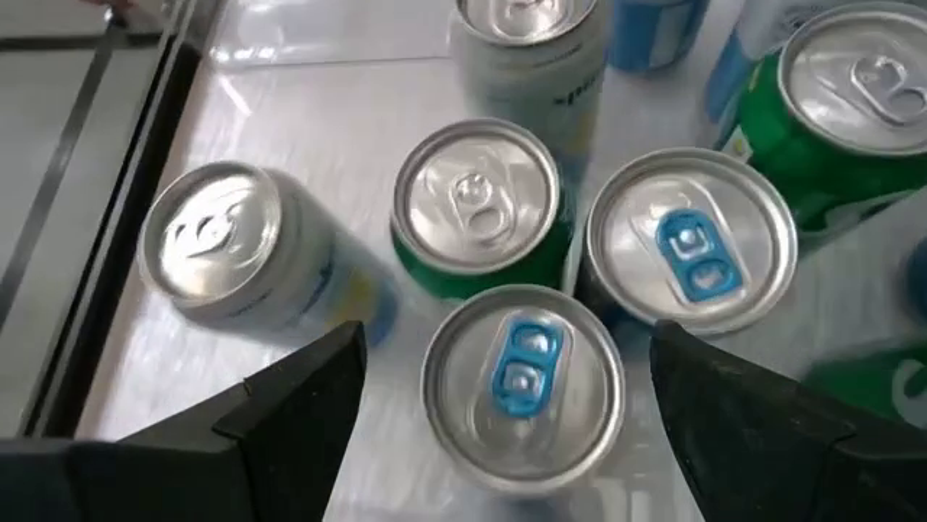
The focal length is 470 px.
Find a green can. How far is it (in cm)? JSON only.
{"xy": [481, 222], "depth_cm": 14.9}
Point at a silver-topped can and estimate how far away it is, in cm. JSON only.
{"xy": [523, 376], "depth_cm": 12.2}
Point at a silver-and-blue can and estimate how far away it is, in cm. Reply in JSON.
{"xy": [658, 23], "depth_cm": 25.0}
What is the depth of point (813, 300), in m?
0.24
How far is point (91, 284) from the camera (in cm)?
30.5
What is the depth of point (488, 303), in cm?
12.9
